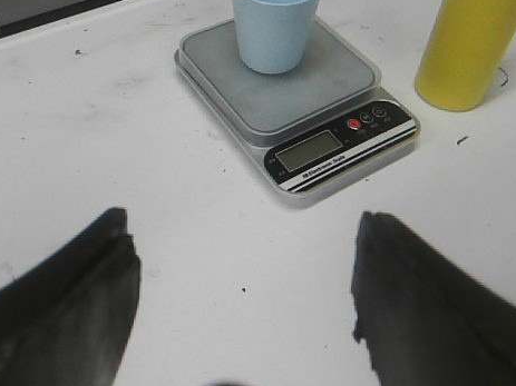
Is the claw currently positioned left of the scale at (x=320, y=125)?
Yes.

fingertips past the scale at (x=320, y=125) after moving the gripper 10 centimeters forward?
No.

